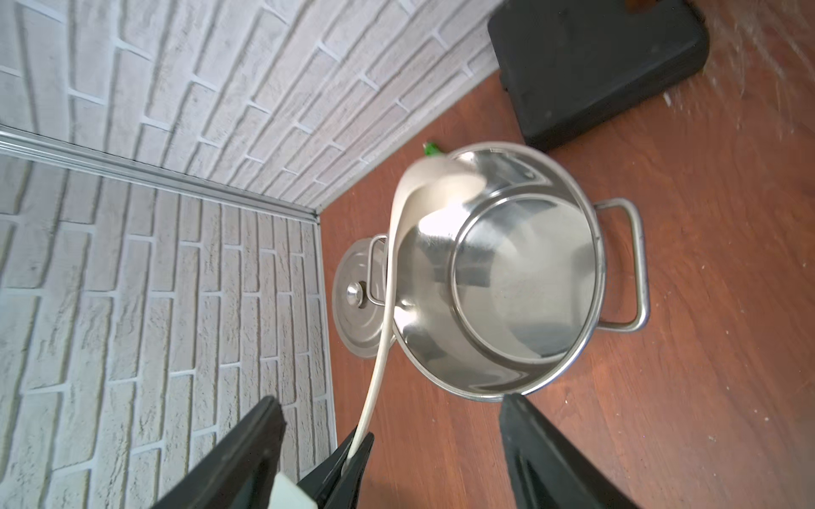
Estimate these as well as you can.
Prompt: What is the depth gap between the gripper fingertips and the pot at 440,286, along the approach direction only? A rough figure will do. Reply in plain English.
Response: About 36 cm along the axis.

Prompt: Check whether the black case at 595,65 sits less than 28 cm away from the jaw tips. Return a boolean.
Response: False

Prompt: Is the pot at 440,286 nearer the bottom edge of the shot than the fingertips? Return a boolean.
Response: False.

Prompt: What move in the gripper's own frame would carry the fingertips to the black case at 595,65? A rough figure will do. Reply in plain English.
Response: You'd move 25 cm right, 12 cm up and 35 cm forward.

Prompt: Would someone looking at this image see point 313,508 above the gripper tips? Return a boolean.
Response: False.

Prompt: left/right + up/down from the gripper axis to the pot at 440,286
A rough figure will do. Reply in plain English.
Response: Aligning the claw with the pot at 440,286 in the gripper's frame takes 8 cm right and 19 cm down.

